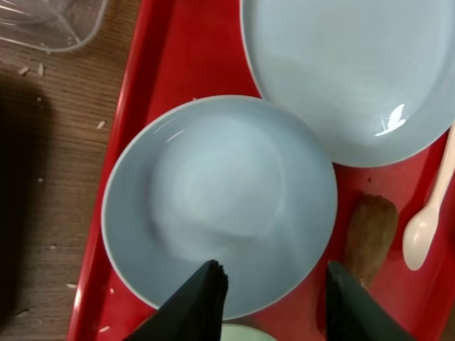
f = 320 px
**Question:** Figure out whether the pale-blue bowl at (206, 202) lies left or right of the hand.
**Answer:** Left

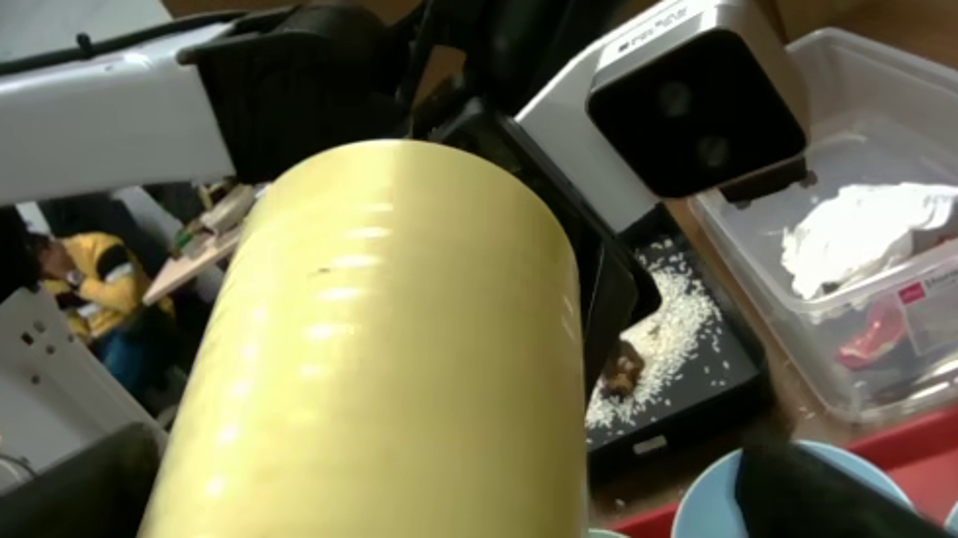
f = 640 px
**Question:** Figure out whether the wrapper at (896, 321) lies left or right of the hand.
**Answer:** Right

